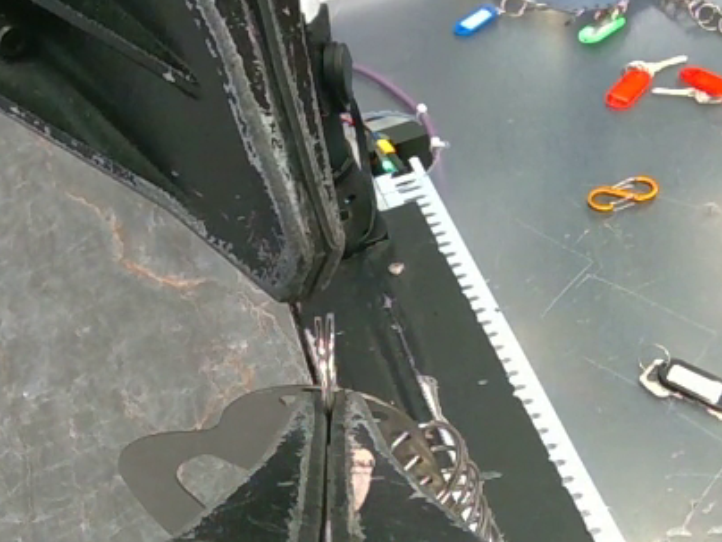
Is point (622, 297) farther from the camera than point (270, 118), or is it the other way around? point (622, 297)
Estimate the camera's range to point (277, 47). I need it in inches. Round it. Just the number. 5
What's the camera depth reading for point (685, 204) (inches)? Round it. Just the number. 22
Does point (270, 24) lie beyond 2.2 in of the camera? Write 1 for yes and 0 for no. 1
